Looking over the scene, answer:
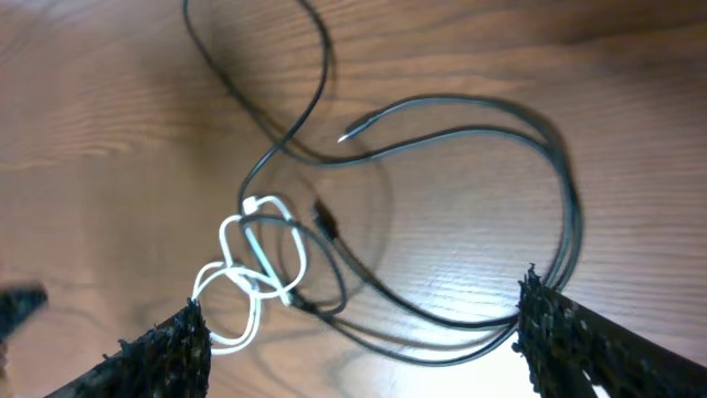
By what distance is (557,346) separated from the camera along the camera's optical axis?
7.7 cm

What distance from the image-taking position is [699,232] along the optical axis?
18.5cm

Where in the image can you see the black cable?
(475, 102)

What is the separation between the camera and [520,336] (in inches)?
3.70

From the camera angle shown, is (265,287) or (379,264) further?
(265,287)

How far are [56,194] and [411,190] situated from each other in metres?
0.593

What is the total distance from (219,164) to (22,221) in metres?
0.535

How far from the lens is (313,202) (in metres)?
0.309

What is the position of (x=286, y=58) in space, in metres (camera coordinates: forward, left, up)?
(0.315, 0.056, 0.123)

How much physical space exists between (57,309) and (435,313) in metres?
0.643

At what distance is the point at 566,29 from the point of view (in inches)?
8.23

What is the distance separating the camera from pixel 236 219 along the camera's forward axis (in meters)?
0.358

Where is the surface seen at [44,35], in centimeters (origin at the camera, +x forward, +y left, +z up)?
(55.5, 47.7, 25.2)

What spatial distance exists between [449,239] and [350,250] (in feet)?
0.268

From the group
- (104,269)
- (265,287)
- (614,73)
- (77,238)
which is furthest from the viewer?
(77,238)

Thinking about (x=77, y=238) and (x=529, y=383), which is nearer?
(x=529, y=383)

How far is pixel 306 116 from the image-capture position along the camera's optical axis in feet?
1.007

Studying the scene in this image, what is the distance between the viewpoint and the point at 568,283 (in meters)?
0.216
